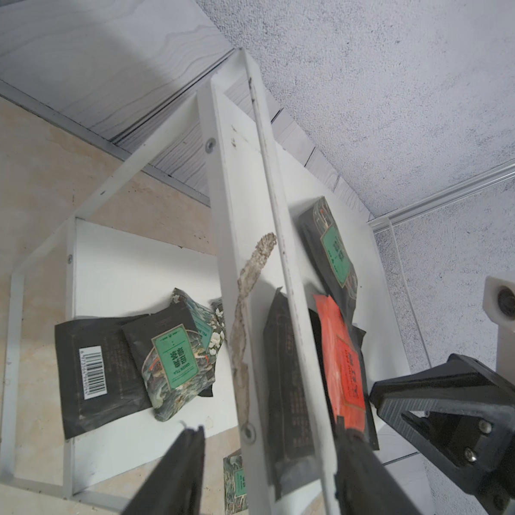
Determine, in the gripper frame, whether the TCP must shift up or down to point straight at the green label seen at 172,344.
In the gripper frame, the vertical direction toward the green label seen at 172,344 is down.
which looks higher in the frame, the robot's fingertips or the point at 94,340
The point at 94,340 is higher in the frame.
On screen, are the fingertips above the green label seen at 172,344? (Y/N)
N.
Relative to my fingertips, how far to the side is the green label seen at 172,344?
8.5 centimeters left to line up with the green label seen at 172,344.
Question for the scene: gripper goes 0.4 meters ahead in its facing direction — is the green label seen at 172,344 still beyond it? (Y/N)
N
